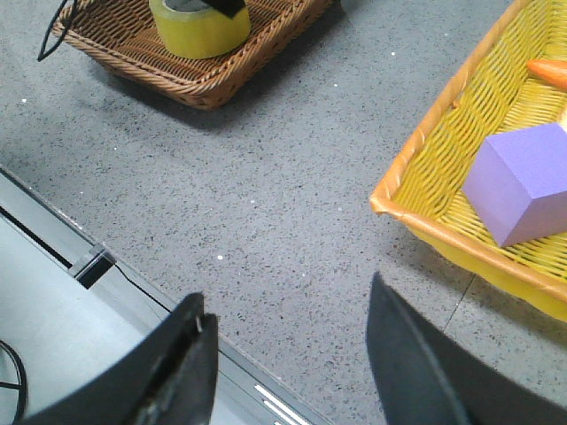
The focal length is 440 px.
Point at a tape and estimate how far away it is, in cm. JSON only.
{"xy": [204, 33], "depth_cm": 48.6}
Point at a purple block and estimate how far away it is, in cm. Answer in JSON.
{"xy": [515, 188], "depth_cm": 29.7}
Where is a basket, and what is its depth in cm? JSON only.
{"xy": [493, 96], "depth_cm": 40.8}
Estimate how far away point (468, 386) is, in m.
0.07
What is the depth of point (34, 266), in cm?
138.1
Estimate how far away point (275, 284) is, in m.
0.35
